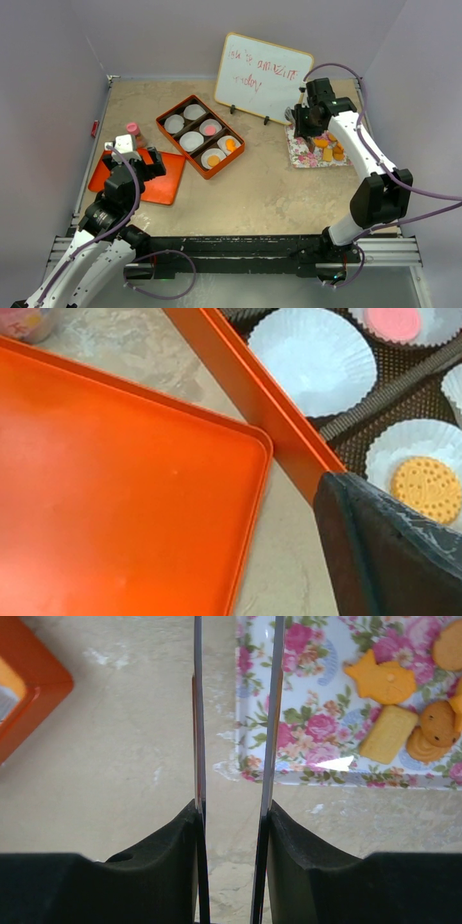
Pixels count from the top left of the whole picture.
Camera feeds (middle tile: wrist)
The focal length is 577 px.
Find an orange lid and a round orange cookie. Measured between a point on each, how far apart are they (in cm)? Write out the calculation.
Orange lid: pixel (54, 462), depth ≈ 36.7 cm
Round orange cookie: pixel (426, 486), depth ≈ 38.1 cm
Difference in the image plane ≈ 24.4 cm
Depth difference = 38.1 − 36.7 = 1.4 cm
Straight-line distance = √(difference in the image plane² + depth difference²) = √(24.4² + 1.4²) = 24.4 cm
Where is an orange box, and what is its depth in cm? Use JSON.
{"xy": [241, 362], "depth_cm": 37.0}
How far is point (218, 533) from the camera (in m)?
0.361
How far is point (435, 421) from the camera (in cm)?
39.7
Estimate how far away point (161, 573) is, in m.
0.346
